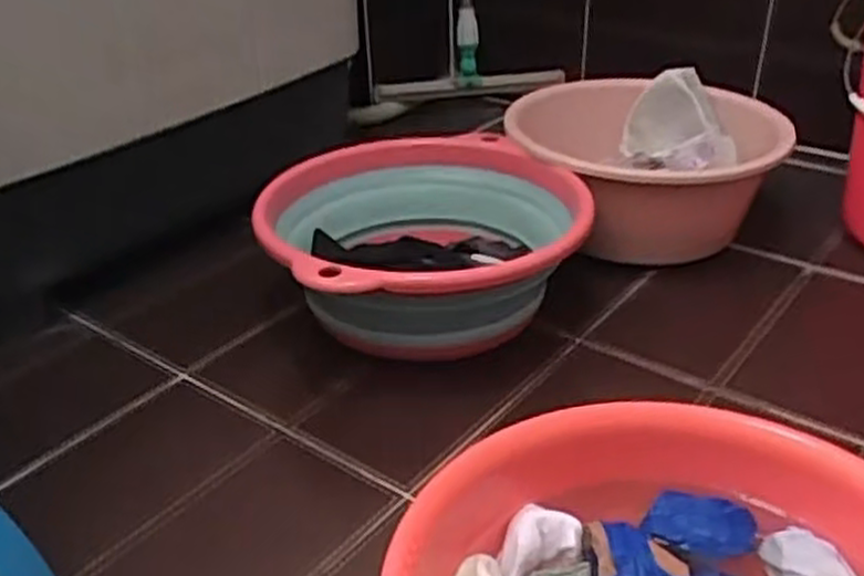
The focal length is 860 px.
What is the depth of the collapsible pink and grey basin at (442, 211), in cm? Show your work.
Endpoints: (252, 233), (594, 209)
Physical span ~ 37.7 cm
Span in the image = sqrt((594 - 252)**2 + (233 - 209)**2) = 343 px
Depth = focal length * physical span / span in the image = 860 * 37.7 / 343 = 94.5 cm
